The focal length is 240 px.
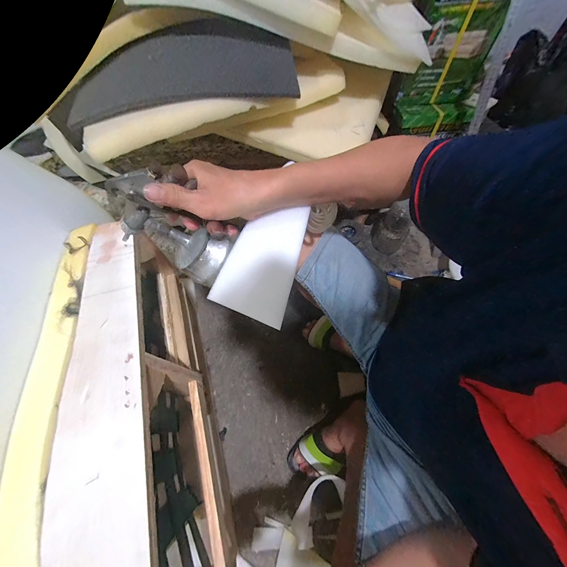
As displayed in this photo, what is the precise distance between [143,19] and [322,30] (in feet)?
1.241

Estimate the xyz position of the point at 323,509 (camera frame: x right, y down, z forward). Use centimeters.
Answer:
(9.3, 52.4, 55.6)

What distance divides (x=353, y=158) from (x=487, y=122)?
101.7 centimetres

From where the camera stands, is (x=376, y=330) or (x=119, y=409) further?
(x=376, y=330)

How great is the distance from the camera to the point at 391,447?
1.311 ft

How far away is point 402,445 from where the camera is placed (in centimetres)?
39.3

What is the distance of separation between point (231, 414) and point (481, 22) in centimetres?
125.8

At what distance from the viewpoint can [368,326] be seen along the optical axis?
485 mm

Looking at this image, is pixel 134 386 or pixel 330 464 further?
pixel 330 464

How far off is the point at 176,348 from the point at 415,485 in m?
0.459

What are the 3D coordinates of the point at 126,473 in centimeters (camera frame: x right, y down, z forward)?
(-16.2, 19.6, 24.8)

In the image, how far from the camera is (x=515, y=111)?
850mm

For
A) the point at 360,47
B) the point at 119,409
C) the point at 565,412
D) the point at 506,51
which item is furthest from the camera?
the point at 506,51

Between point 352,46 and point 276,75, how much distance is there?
185 millimetres

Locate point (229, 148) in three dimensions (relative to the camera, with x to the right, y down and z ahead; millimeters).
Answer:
(-181, -450, 801)

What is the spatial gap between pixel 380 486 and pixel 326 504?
0.904 ft

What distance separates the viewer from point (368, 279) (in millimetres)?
477

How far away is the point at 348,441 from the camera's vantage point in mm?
521

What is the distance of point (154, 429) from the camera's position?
0.449 metres

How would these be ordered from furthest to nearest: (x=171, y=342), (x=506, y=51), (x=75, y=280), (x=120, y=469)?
(x=506, y=51)
(x=171, y=342)
(x=75, y=280)
(x=120, y=469)

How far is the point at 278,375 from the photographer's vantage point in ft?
2.308

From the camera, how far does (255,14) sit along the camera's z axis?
473mm

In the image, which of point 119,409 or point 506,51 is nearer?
point 119,409
